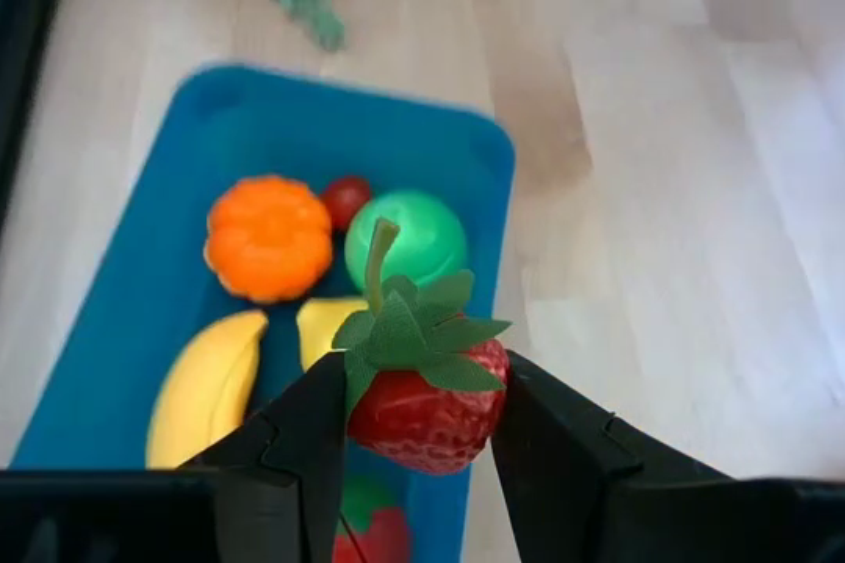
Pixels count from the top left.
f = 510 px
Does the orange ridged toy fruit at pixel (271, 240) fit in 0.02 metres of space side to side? No.
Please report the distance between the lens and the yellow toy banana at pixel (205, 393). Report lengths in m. Approx. 0.178 metres.
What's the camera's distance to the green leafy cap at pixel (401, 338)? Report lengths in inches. Approx. 3.4 inches.
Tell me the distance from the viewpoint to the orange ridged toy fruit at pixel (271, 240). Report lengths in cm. Approx. 19.5 centimetres.
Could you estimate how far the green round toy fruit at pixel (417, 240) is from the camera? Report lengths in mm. Approx. 188 millimetres.
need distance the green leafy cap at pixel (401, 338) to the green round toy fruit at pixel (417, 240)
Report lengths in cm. Approx. 10.5 centimetres.
